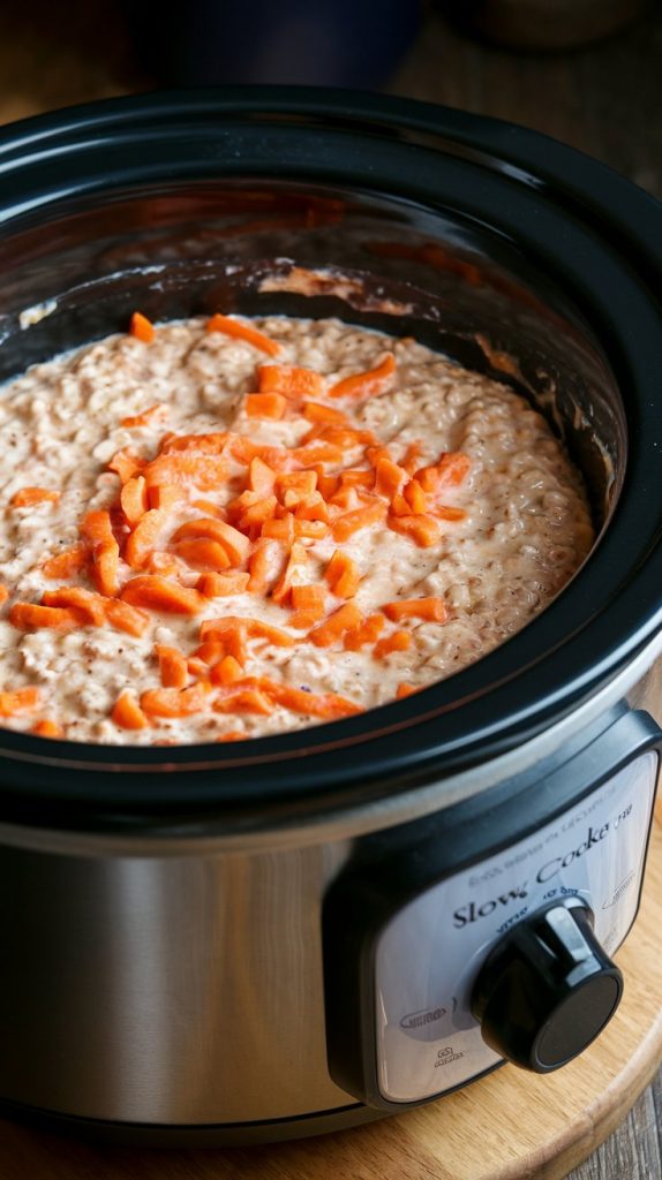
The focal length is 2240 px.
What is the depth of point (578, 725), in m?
0.587
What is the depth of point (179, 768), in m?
0.566
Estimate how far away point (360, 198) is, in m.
0.779
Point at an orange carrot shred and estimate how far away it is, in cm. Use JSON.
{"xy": [162, 595], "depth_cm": 69.7}
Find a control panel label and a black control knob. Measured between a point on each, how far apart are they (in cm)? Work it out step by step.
Control panel label: pixel (487, 914), depth ≈ 60.2 cm
Black control knob: pixel (547, 988), depth ≈ 59.7 cm
Offset in the image plane ≈ 2.5 cm
Depth offset = 60.2 - 59.7 = 0.5 cm
Straight-line distance = √(offset in the image plane² + depth offset²) = √(2.5² + 0.5²) = 2.5 cm
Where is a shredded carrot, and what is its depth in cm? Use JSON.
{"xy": [249, 629], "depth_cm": 68.5}
